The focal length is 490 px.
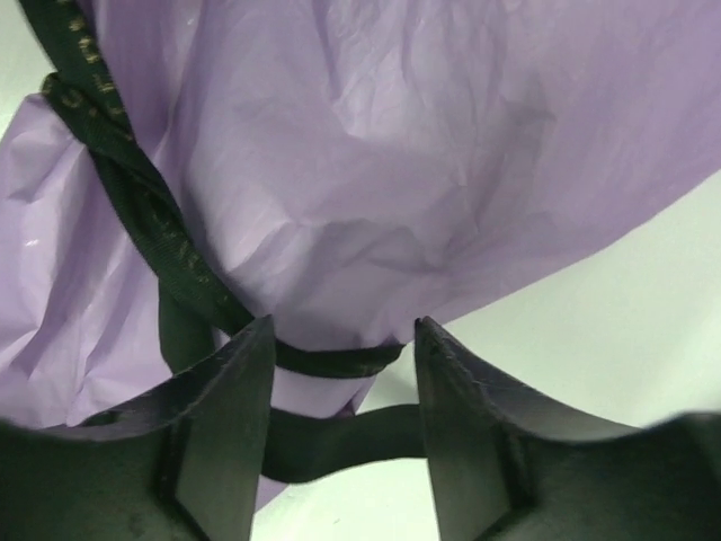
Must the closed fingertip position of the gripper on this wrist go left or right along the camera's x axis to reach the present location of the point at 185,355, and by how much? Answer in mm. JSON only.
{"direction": "left", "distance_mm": 53}

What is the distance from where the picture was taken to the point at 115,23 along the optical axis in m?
0.14

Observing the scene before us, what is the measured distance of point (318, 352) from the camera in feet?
0.54

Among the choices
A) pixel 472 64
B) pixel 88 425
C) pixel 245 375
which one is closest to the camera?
pixel 88 425

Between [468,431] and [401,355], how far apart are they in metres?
0.14

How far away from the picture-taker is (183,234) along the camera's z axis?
0.14m

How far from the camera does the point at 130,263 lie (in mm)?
167

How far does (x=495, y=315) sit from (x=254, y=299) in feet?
0.39

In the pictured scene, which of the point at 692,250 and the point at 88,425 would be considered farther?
the point at 692,250

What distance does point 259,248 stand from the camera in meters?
0.15

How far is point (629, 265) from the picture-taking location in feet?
0.75

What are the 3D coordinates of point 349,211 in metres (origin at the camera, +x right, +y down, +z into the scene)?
(-0.003, -0.018, 0.147)

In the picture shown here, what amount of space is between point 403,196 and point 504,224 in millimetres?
31

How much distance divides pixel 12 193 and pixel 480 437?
155 mm

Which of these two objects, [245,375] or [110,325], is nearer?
[245,375]

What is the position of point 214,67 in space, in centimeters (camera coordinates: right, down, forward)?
(-4.5, -6.2, 14.7)

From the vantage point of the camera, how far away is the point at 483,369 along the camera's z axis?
3.98 inches

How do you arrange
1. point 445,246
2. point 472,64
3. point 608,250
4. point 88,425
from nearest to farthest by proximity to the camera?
point 88,425
point 472,64
point 445,246
point 608,250

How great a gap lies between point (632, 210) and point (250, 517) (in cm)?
12.9

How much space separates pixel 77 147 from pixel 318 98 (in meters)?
0.07

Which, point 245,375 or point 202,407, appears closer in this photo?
point 202,407

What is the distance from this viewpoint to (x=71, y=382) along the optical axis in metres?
0.17

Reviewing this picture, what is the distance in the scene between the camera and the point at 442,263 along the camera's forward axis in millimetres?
156

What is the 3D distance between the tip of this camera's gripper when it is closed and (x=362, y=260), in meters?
0.02

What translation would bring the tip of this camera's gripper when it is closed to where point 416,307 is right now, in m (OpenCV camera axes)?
(0.024, -0.005, 0.015)

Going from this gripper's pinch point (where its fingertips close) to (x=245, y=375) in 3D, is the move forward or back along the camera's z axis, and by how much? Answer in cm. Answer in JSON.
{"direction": "back", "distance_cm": 4.7}

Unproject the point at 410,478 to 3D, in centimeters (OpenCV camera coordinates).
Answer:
(2.5, 10.3, 24.0)
